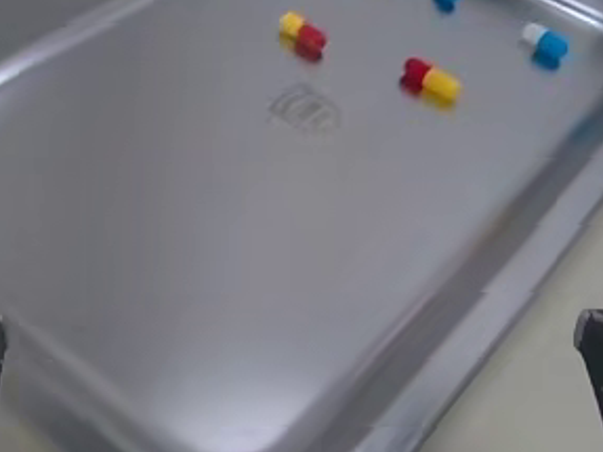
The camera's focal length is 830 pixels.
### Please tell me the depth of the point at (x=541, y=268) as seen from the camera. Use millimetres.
222 mm

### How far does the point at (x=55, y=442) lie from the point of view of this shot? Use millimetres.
166 mm

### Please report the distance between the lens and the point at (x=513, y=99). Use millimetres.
310 mm

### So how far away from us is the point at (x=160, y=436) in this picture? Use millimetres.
196 mm

